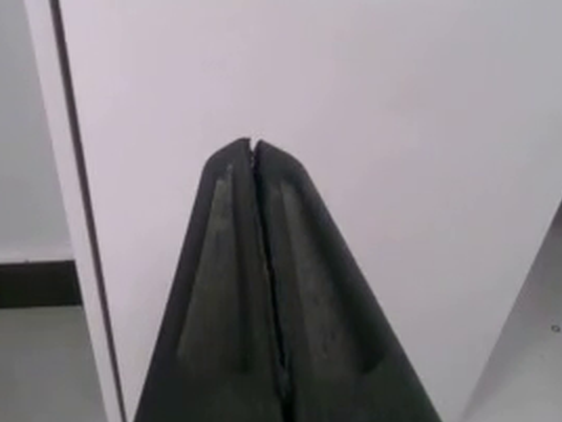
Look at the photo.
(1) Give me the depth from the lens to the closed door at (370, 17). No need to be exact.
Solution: 27 cm.
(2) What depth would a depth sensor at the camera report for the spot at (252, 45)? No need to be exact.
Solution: 27 cm.
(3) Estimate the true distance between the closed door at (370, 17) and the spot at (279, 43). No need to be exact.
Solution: 4 cm.
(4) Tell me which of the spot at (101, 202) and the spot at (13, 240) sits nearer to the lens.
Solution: The spot at (101, 202).
